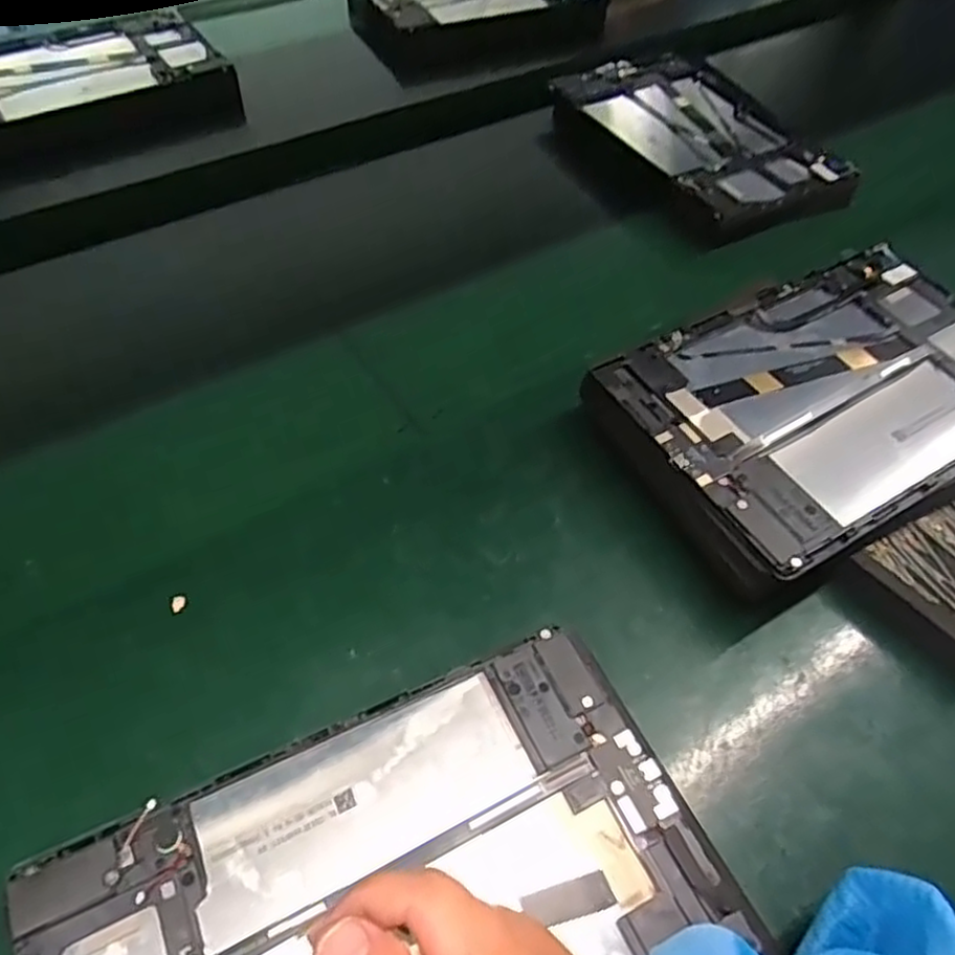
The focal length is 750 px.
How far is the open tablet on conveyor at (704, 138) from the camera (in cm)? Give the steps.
Edge pixels: (550, 84), (858, 185)
Actual size ≈ 28.1 cm
Apparent size = √((858 - 550)² + (185 - 84)²) = 324 px
Distance from the camera = focal length × actual size / apparent size = 750 × 28.1 / 324 = 65.0 cm
